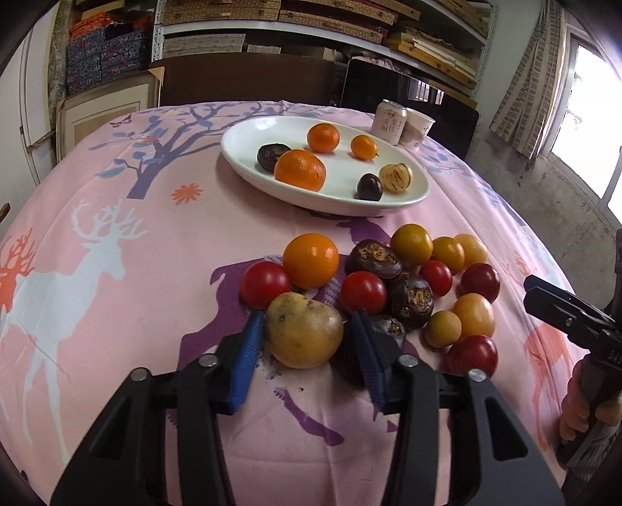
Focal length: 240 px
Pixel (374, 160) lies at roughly 0.331 m from the camera.
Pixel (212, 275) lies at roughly 0.156 m from the camera.
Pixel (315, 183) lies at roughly 0.203 m from the camera.
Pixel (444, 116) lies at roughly 1.071 m from the camera.
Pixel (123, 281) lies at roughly 0.134 m from the camera.
